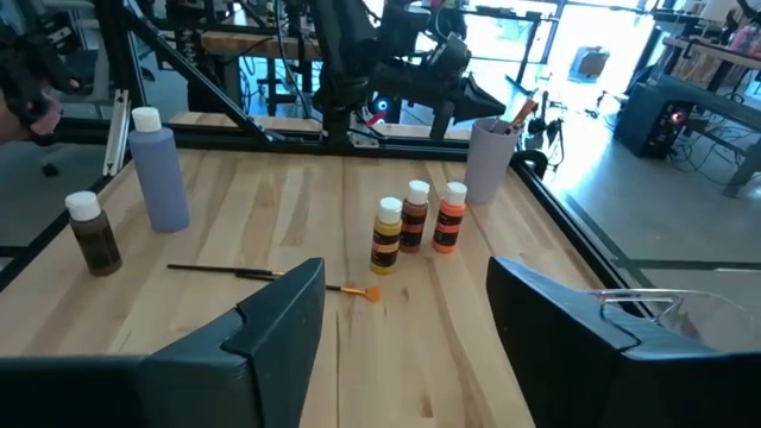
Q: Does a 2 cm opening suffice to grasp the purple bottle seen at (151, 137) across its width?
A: No.
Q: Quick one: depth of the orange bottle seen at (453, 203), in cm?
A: Roughly 50.4 cm.
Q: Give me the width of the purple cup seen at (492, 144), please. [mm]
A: Roughly 67 mm.
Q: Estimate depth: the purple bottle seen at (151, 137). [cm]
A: Roughly 45.5 cm.
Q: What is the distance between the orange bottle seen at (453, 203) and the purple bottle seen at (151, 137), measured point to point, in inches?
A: Roughly 14.9 in.
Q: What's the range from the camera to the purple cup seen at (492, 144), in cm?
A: Roughly 60.5 cm.
